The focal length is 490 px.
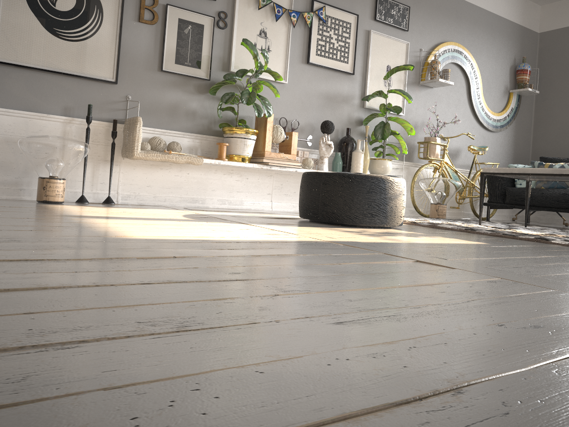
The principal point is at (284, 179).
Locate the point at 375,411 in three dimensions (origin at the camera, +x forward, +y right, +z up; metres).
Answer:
(0.51, 0.09, -0.24)

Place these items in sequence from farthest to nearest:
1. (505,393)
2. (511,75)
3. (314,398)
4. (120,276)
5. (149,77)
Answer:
(511,75) > (149,77) > (120,276) > (505,393) > (314,398)

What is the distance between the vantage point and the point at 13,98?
10.8 ft

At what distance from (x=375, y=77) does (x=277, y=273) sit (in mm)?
4168

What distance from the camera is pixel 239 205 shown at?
14.0ft

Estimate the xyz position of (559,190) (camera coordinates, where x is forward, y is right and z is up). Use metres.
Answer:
(4.90, 2.75, -0.11)

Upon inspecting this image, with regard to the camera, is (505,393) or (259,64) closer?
(505,393)

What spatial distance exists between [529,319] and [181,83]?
3.43m

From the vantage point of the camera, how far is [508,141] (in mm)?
6520

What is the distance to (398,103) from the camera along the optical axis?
531 centimetres

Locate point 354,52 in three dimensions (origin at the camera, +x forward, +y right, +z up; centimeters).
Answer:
(493, 71, 128)

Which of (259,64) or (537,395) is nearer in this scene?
(537,395)

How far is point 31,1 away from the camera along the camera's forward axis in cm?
331

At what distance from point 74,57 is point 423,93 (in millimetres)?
3701

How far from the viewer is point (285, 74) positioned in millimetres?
4477

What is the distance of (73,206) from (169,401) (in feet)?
9.37

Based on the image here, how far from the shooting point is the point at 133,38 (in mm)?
3724

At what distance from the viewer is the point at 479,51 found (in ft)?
20.0

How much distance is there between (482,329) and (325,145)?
3.74m

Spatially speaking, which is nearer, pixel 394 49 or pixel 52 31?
pixel 52 31

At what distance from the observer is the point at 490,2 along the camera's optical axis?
6210 millimetres

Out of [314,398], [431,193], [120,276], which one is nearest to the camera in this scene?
[314,398]

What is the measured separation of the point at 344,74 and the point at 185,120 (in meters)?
1.77
